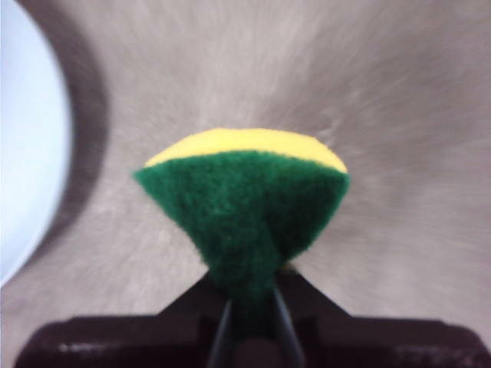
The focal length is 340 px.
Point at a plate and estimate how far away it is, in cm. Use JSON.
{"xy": [36, 123], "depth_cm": 19.3}
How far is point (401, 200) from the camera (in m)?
0.20
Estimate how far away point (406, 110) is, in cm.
20.2
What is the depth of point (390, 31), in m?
0.20
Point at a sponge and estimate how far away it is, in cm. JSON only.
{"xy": [253, 195], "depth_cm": 9.1}
